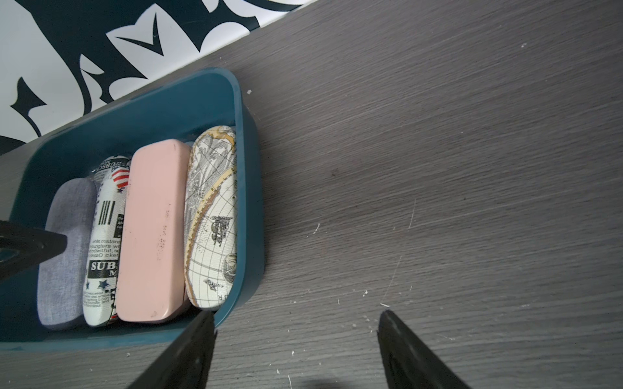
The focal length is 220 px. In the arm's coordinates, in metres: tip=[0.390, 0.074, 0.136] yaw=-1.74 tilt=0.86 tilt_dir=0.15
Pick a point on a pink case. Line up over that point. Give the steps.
Pink case: pixel (152, 299)
Spot straight below the gripper: (346, 299)
Offset right in the picture ≈ -0.157 m
Offset up in the picture ≈ -0.001 m
Picture right, in the arm's axes = (cos(yaw), sin(yaw)) = (cos(-1.74), sin(-1.74)) = (-0.168, -0.986)
Picture up, in the arm's axes = (-sin(yaw), cos(yaw)) = (0.986, -0.168)
Move = offset right × picture right + offset up × picture up = -0.157 × (-0.168, -0.986) + (-0.001) × (0.986, -0.168) = (0.025, 0.155) m
Goal = tip + move = (0.390, 0.074) + (0.025, 0.155) = (0.415, 0.229) m
Distance to move = √(0.025² + 0.155²) = 0.157 m
Lined up to begin with (within 0.02 m)? 0.157 ≥ 0.02, so no
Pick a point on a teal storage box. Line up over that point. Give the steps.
Teal storage box: pixel (198, 103)
Spot straight below the gripper: (346, 299)
Offset right in the picture ≈ -0.160 m
Offset up in the picture ≈ 0.206 m
Picture right, in the arm's axes = (cos(yaw), sin(yaw)) = (cos(-1.74), sin(-1.74)) = (-0.168, -0.986)
Picture up, in the arm's axes = (-sin(yaw), cos(yaw)) = (0.986, -0.168)
Move = offset right × picture right + offset up × picture up = -0.160 × (-0.168, -0.986) + 0.206 × (0.986, -0.168) = (0.230, 0.123) m
Goal = tip + move = (0.390, 0.074) + (0.230, 0.123) = (0.620, 0.197) m
Distance to move = √(0.230² + 0.123²) = 0.261 m
Lined up to begin with (within 0.02 m)? 0.261 ≥ 0.02, so no
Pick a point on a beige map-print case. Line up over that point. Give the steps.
Beige map-print case: pixel (211, 207)
Spot straight below the gripper: (346, 299)
Offset right in the picture ≈ -0.100 m
Offset up in the picture ≈ 0.070 m
Picture right, in the arm's axes = (cos(yaw), sin(yaw)) = (cos(-1.74), sin(-1.74)) = (-0.168, -0.986)
Picture up, in the arm's axes = (-sin(yaw), cos(yaw)) = (0.986, -0.168)
Move = offset right × picture right + offset up × picture up = -0.100 × (-0.168, -0.986) + 0.070 × (0.986, -0.168) = (0.086, 0.087) m
Goal = tip + move = (0.390, 0.074) + (0.086, 0.087) = (0.476, 0.161) m
Distance to move = √(0.086² + 0.087²) = 0.122 m
Lined up to begin with (within 0.02 m)? 0.122 ≥ 0.02, so no
